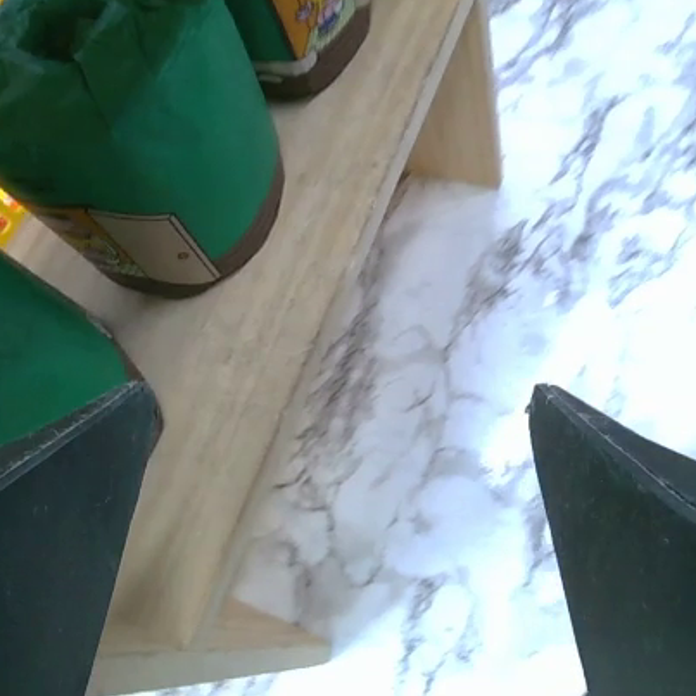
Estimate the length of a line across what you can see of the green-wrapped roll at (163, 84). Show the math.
True size ≈ 11.3 cm
Edges: (46, 221), (227, 10)
Apparent size = √((227 - 46)² + (221 - 10)²) = 278 px
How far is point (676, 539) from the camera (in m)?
0.080
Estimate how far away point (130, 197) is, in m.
0.262
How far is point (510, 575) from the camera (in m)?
0.444
